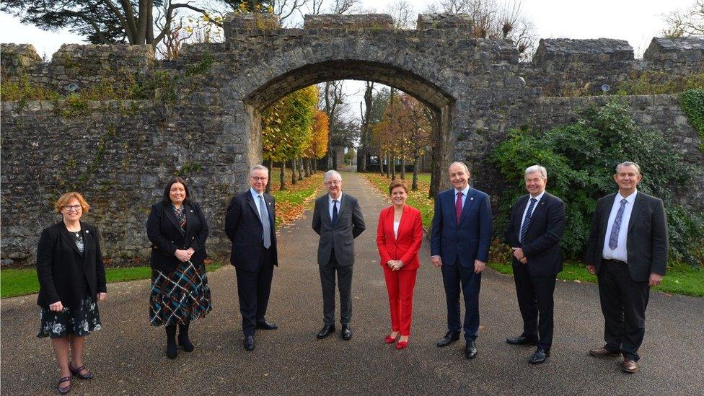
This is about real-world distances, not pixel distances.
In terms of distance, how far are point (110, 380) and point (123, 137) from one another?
5407mm

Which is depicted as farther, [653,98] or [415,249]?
[653,98]

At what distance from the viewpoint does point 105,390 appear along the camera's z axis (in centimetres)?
349

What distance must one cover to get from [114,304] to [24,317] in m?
1.05

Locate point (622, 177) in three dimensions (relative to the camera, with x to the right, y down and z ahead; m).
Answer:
(2.66, -0.21, 3.86)

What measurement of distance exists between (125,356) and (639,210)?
5362mm

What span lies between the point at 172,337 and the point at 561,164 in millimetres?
6872

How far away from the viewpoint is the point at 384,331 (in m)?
4.64

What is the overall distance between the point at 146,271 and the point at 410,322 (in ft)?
17.7

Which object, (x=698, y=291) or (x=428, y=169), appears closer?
(x=698, y=291)

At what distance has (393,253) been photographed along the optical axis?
13.9 ft

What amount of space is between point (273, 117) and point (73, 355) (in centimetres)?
1093

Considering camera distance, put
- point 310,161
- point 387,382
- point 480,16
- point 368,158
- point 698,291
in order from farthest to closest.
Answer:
point 368,158 → point 310,161 → point 480,16 → point 698,291 → point 387,382

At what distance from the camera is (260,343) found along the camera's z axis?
14.3ft

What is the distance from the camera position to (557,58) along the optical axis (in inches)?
344

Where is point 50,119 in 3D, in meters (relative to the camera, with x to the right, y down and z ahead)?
(-5.85, -1.52, 7.62)

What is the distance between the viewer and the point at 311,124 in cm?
2441

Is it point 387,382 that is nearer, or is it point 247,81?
point 387,382

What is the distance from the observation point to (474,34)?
326 inches

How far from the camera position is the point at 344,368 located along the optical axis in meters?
3.79

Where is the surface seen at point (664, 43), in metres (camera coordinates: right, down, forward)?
(6.91, -3.41, 8.69)

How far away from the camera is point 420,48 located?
7727mm

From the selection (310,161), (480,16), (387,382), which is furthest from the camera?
(310,161)
